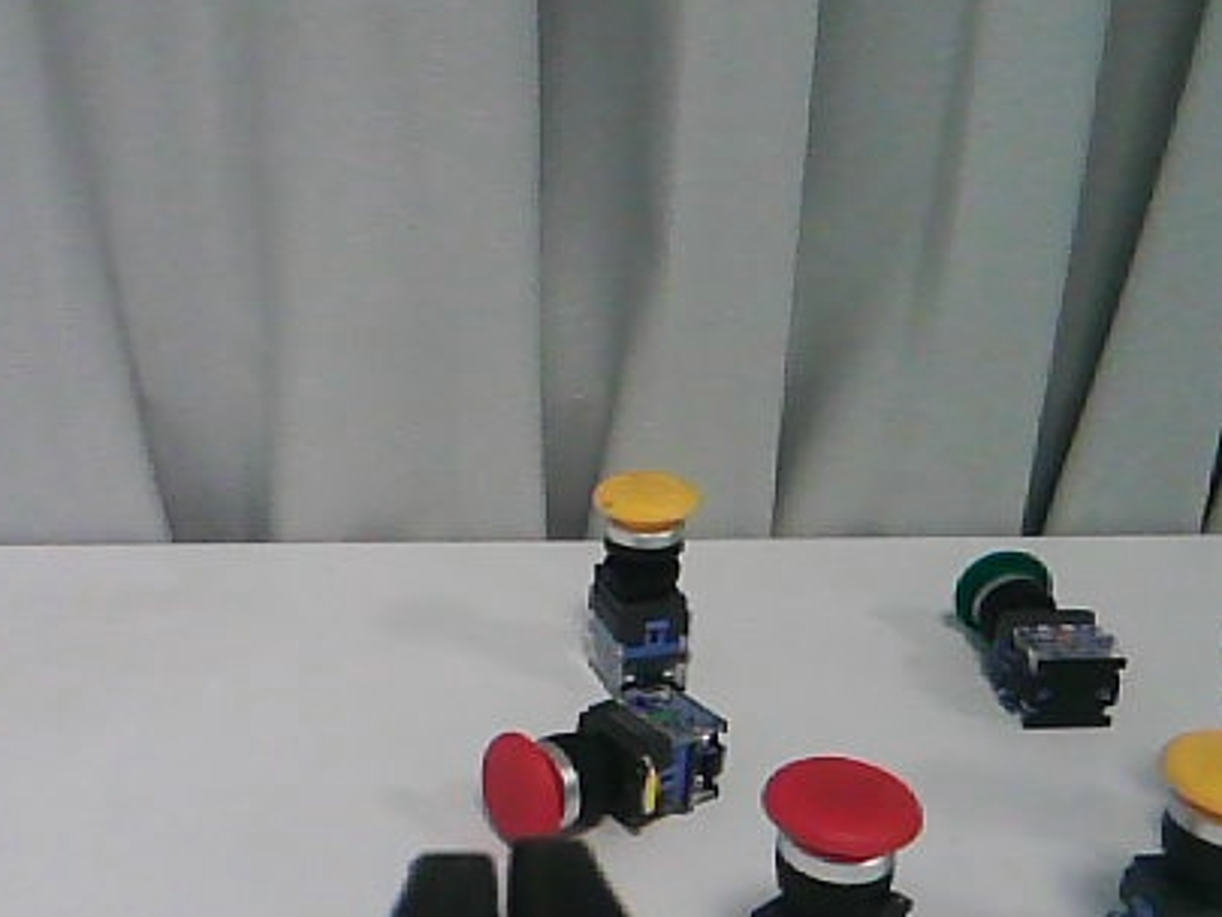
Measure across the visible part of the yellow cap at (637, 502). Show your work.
Real span ≈ 3.7 cm
Edge pixels: (595, 502), (698, 502)
Span in the image = 698 − 595 = 103 px
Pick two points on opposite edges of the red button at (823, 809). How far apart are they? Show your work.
Real span ≈ 3.7 cm
Edge pixels: (767, 809), (921, 809)
Span in the image = 921 − 767 = 154 px
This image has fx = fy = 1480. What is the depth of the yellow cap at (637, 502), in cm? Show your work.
Depth = focal length × real span ÷ span in the image = 1480 × 3.7 ÷ 103 = 53.2 cm
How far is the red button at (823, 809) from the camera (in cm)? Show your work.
Depth = focal length × real span ÷ span in the image = 1480 × 3.7 ÷ 154 = 35.6 cm
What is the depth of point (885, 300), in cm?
63.4
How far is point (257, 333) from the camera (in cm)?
63.1
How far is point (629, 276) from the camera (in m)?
0.63
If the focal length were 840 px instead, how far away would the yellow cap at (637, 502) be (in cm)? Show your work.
Depth = focal length × real span ÷ span in the image = 840 × 3.7 ÷ 103 = 30.2 cm
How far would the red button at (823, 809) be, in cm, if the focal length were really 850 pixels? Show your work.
Depth = focal length × real span ÷ span in the image = 850 × 3.7 ÷ 154 = 20.4 cm
